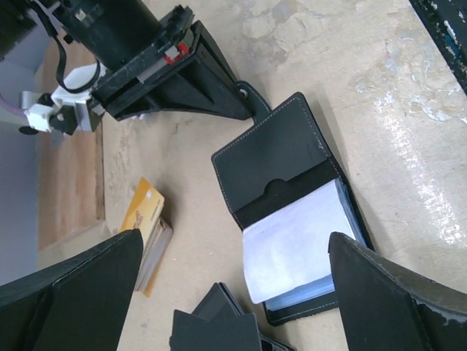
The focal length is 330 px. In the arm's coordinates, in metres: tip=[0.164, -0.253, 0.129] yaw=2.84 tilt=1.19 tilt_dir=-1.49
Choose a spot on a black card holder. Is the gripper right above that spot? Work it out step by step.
Black card holder: at (277, 162)
Spot straight below the gripper: (351, 248)
Error right in the picture: about -0.050 m
Error up in the picture: about 0.067 m
Picture right, in the arm's axes = (cos(yaw), sin(yaw)) = (cos(2.84), sin(2.84)) = (-0.955, 0.297)
Picture up, in the arm's axes = (-sin(yaw), cos(yaw)) = (-0.297, -0.955)
Move = error right * picture right + error up * picture up = -0.050 * (-0.955, 0.297) + 0.067 * (-0.297, -0.955) = (0.028, -0.079) m
New position = tip + move = (0.164, -0.253) + (0.028, -0.079) = (0.192, -0.332) m
Length of the move = sqrt(0.028^2 + (-0.079)^2) = 0.084 m
Lined up (within 0.02 m)? 0.084 >= 0.02, so no
